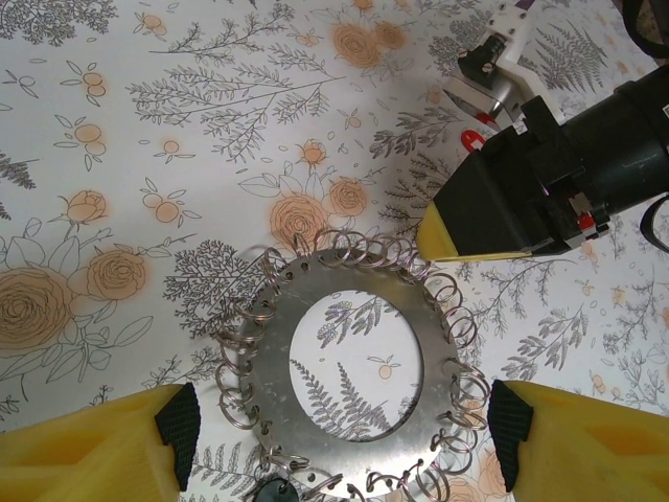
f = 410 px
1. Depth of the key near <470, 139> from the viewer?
approx. 346 millimeters
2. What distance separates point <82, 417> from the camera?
approx. 74 millimeters
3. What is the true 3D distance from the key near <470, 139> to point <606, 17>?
approx. 388 millimeters
